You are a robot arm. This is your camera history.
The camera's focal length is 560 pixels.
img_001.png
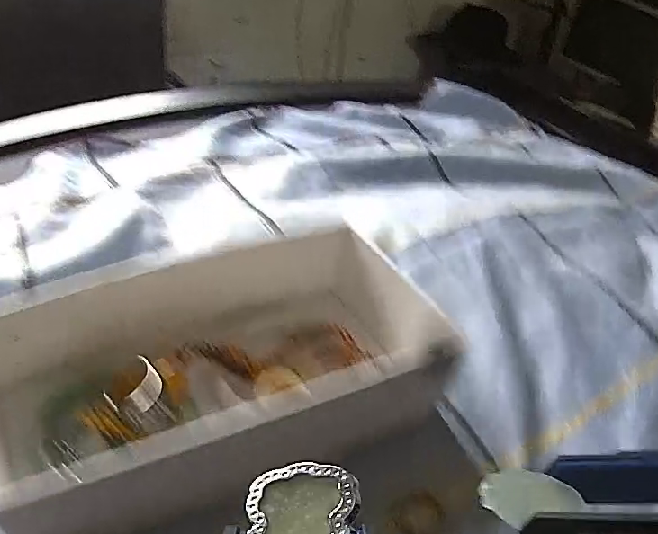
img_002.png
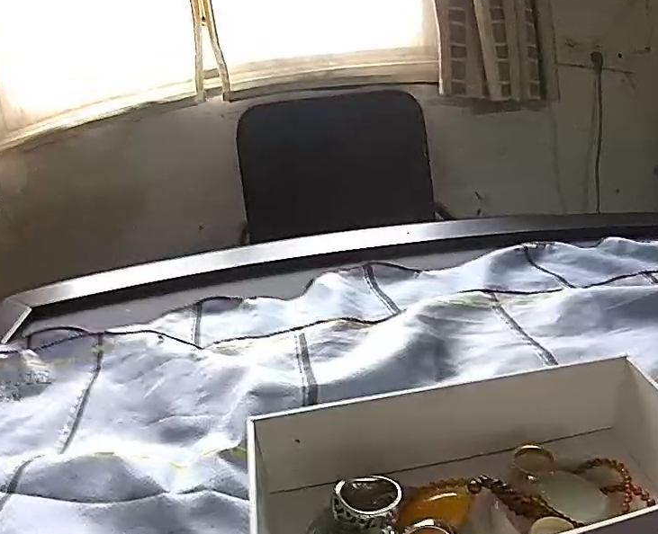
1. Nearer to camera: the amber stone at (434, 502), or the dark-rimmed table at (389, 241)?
the amber stone
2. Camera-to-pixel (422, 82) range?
approximately 127.2 cm
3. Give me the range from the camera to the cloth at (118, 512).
approximately 22.8 cm
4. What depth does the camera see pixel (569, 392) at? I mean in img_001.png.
approximately 26.5 cm
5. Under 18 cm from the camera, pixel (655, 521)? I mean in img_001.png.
yes
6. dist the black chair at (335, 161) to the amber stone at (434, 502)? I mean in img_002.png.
approximately 109.3 cm
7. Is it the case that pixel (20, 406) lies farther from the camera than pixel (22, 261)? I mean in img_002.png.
no
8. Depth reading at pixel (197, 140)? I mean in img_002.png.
approximately 124.6 cm
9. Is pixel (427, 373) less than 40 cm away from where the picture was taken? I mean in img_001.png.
yes
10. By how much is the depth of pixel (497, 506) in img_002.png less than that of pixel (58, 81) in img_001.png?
84.4 cm
